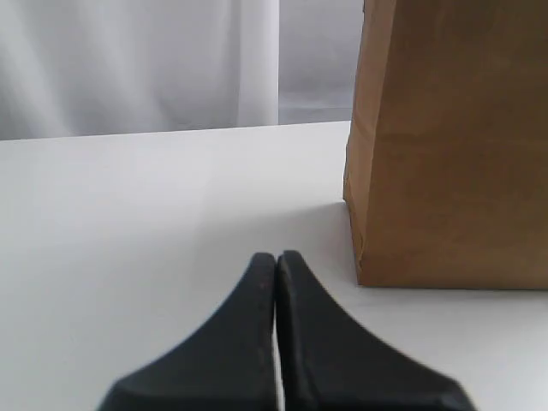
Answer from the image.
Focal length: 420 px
If I'm looking through this camera, how far away is the surface at (409, 283), in millimeters? Around 356 mm.
What distance is the table seen at (128, 214) from the camera at, in millimeters? Around 468 mm.
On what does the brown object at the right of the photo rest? The brown object rests on a white surface.
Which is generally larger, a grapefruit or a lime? A grapefruit
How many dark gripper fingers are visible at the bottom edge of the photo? Two fingers
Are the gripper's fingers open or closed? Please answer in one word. Closed
Please report the distance between the lens and the surface at (375, 71). Use millimeters. Around 306 mm.
